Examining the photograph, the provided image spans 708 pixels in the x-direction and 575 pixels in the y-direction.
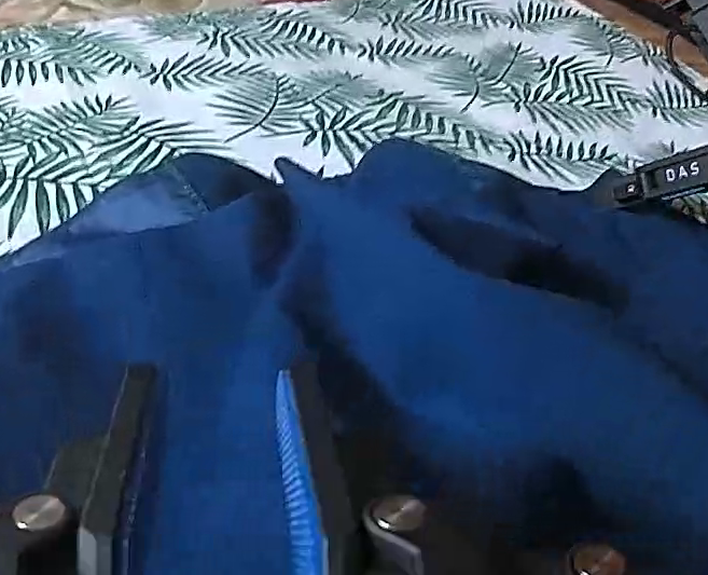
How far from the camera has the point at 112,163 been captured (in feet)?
1.23

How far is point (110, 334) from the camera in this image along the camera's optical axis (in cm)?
23.1

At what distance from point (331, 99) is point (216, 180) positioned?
0.731 feet

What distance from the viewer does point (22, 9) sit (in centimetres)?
58.7

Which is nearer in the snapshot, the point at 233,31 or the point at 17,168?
the point at 17,168

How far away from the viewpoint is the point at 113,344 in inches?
8.98

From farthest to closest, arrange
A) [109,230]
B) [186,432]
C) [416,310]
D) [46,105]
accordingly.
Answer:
[46,105], [109,230], [416,310], [186,432]

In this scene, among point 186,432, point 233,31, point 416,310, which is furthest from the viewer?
point 233,31

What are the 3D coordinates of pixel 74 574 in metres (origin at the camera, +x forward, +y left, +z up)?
(0.071, 0.032, -0.036)

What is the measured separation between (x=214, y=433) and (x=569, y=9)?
696 mm

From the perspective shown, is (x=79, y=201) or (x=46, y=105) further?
(x=46, y=105)

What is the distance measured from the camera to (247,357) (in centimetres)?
23.2

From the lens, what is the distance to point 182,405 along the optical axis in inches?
8.41

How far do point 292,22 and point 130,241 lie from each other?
44.5cm

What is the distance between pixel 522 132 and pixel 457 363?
1.100ft

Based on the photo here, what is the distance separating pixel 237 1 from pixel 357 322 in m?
0.56

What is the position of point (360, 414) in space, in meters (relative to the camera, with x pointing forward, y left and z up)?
(0.221, -0.003, -0.043)

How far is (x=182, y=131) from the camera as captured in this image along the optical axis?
1.391ft

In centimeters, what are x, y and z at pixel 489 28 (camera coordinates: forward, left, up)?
(68.0, -15.8, 27.7)

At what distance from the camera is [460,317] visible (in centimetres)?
24.0

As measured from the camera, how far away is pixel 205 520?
18.1cm

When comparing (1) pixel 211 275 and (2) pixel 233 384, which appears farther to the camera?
(1) pixel 211 275
